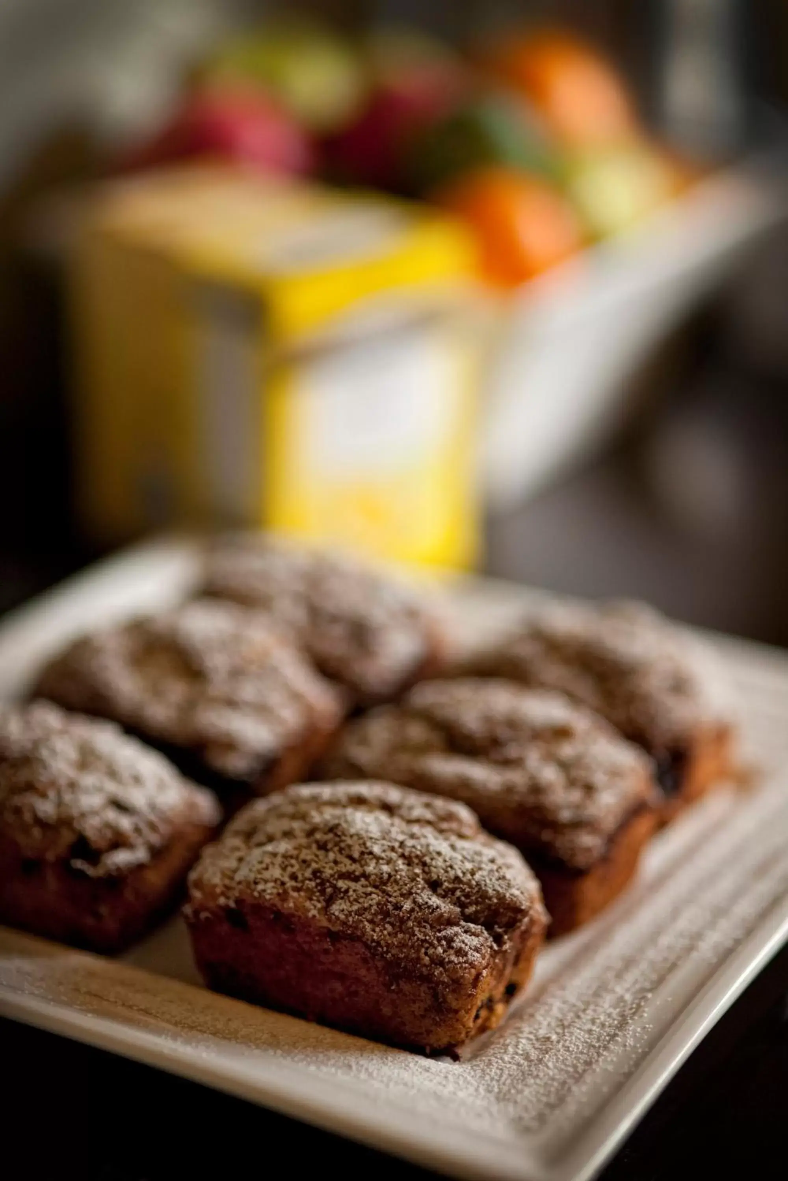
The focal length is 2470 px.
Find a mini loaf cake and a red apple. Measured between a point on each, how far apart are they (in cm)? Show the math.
Mini loaf cake: at (367, 914), depth ≈ 66.8 cm
Red apple: at (229, 134), depth ≈ 99.9 cm
Gap across the image ≈ 27.9 cm
Depth gap = 99.9 - 66.8 = 33.1 cm
Total distance = √(gap across the image² + depth gap²) = √(27.9² + 33.1²) = 43.3 cm
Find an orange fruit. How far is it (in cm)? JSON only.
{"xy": [566, 86], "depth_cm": 109.0}
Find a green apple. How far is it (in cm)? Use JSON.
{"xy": [297, 71], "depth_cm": 106.4}
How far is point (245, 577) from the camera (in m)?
0.82
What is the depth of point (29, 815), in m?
0.70
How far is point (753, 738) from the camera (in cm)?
79.5
